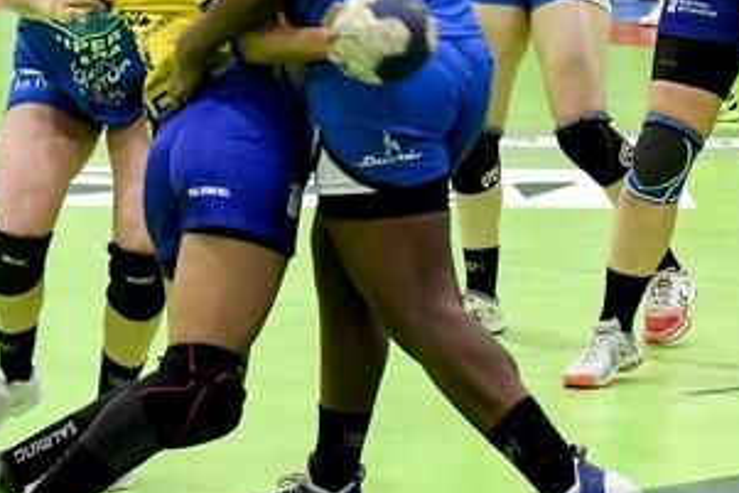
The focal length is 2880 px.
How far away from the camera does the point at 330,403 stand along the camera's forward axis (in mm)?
6137

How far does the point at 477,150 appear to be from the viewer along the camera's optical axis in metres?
8.76

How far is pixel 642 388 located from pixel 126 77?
1980 millimetres

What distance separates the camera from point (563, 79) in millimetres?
8553

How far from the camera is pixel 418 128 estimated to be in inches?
217

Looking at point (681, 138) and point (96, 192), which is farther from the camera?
point (96, 192)

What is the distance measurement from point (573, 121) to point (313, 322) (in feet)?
3.40

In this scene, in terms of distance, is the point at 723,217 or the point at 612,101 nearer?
the point at 723,217

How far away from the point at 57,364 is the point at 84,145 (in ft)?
4.96

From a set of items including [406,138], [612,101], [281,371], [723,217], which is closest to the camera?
[406,138]

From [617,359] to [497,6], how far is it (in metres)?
1.30

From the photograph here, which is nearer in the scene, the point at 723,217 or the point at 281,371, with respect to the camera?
the point at 281,371

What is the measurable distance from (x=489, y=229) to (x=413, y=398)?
3.92 feet

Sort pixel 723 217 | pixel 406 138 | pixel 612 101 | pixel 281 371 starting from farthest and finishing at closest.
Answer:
pixel 612 101 → pixel 723 217 → pixel 281 371 → pixel 406 138

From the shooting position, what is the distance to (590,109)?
855 cm

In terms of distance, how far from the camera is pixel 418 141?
553 cm

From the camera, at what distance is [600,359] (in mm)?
7940

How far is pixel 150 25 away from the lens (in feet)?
19.3

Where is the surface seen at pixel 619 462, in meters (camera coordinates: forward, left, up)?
(7.00, -0.61, -0.52)

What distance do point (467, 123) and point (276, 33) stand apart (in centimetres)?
45

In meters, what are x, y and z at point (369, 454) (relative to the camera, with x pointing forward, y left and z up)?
(7.05, 0.00, -0.51)

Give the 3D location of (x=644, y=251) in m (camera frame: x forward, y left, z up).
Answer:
(7.98, -0.76, -0.01)

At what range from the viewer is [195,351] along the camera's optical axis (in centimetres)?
553
